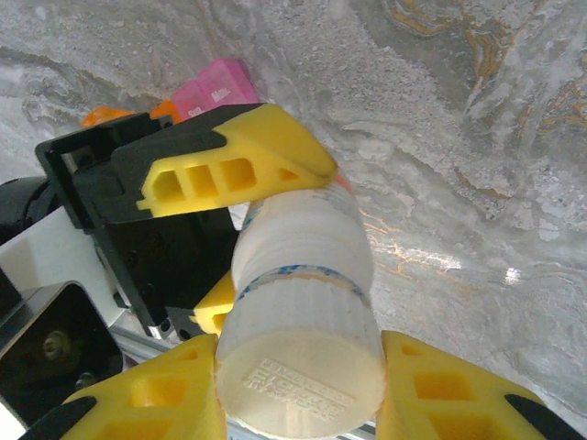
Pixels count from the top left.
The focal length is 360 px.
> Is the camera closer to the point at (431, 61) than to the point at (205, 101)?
Yes.
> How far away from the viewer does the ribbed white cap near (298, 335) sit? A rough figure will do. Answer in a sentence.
From the look of it, the ribbed white cap near (298, 335) is 71 millimeters from the camera.
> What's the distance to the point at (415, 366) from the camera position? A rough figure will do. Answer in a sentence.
From the viewpoint of this photo, the point at (415, 366) is 73 millimeters away.
